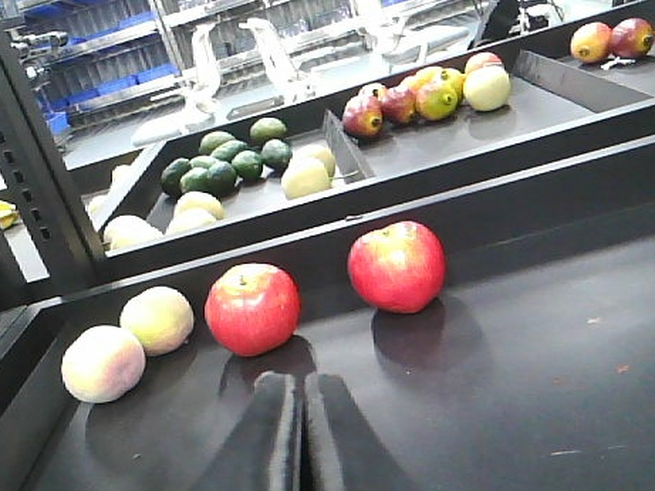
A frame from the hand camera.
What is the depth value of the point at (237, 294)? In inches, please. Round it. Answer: 28 in from the camera.
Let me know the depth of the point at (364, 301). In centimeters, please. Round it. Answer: Maybe 78 cm.
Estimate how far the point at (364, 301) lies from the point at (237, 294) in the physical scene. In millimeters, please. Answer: I'd say 156 mm.
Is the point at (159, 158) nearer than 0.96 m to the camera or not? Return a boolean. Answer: False
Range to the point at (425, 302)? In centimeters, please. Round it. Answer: Its depth is about 71 cm.
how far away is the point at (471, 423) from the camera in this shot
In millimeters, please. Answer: Looks like 540 mm.
